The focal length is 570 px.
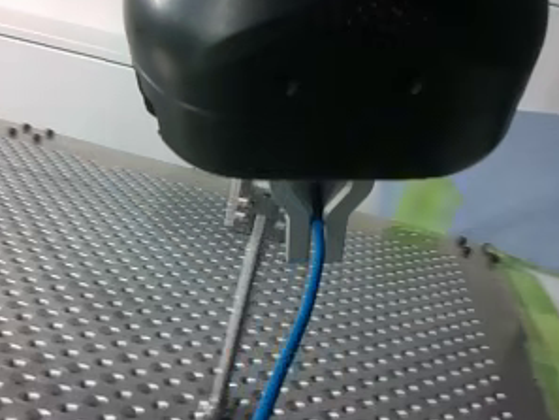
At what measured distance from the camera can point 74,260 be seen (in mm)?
417

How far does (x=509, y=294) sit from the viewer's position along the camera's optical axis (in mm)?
540

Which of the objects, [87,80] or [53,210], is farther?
[87,80]

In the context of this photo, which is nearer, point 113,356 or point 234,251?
point 113,356

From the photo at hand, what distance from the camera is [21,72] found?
1142 mm

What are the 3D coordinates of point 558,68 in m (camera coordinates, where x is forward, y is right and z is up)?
(1.175, 0.560, 0.283)

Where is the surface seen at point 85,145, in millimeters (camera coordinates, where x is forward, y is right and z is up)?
(677, -229, 76)

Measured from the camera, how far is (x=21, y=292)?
363 millimetres

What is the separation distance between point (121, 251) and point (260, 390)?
181mm

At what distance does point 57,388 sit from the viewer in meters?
0.29

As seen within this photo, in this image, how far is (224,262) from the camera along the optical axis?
468 millimetres

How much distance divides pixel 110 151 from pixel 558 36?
934 mm

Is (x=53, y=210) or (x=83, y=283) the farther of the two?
(x=53, y=210)

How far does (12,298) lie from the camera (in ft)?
1.16

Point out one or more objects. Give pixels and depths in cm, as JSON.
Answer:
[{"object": "perforated metal table", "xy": [6, 270], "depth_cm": 38.3}, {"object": "slender post", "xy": [236, 317], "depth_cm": 27.8}]

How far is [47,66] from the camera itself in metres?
1.13

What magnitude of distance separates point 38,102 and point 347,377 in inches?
39.80

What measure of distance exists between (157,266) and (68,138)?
0.32 metres
